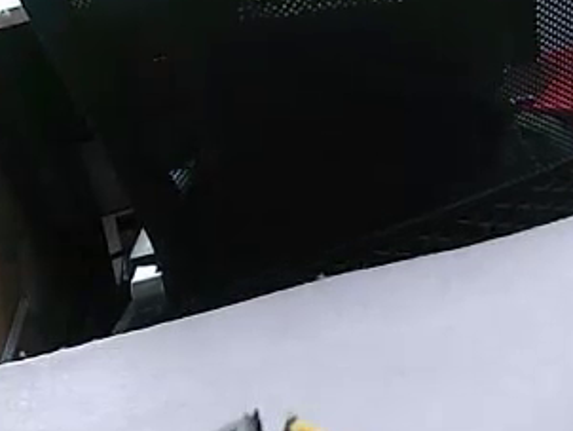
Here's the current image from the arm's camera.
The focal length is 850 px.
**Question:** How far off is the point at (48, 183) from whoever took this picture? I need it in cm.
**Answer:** Roughly 151.6 cm from the viewpoint.

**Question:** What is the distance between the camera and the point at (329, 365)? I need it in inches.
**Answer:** About 14.9 in.

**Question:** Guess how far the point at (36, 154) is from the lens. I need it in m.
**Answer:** The camera is 1.497 m from the point at (36, 154).

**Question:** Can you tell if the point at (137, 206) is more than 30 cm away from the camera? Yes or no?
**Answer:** yes

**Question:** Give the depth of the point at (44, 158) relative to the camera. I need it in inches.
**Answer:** That's 59.2 in.

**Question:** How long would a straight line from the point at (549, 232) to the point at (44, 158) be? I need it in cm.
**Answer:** 120.9 cm or so.

